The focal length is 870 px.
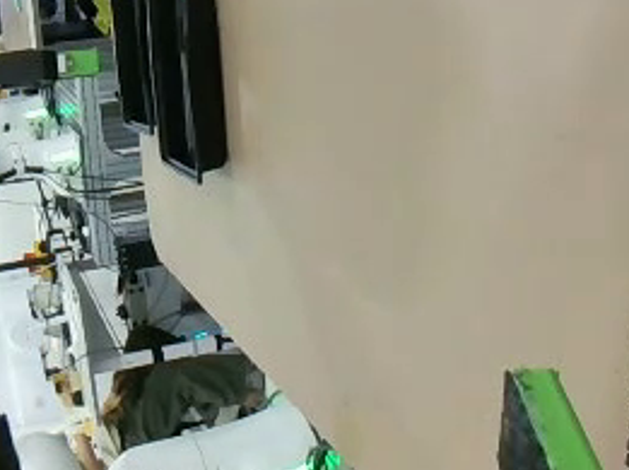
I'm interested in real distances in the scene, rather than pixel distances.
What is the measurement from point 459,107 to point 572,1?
3.99 inches

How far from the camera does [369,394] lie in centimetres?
57.5

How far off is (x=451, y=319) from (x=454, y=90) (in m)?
0.123

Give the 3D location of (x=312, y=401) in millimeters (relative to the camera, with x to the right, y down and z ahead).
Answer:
(-2, 131, 682)

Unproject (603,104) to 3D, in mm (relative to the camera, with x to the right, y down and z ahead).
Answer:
(112, -49, 321)

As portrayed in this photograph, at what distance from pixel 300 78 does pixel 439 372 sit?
22.6 cm

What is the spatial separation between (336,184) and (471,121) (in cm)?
16.9

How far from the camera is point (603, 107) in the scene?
1.054 feet

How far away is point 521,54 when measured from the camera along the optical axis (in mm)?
362

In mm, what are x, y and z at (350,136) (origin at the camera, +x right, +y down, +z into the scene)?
(22, -60, 530)

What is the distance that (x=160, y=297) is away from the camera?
3.181 meters

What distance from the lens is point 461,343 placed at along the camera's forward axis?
454 millimetres

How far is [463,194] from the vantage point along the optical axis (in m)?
0.427

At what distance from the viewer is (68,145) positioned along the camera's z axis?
8.699 feet

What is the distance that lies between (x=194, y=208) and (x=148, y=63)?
0.158 m

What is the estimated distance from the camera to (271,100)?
0.646m

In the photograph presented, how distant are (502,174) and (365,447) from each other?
274 mm

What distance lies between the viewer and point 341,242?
0.574m
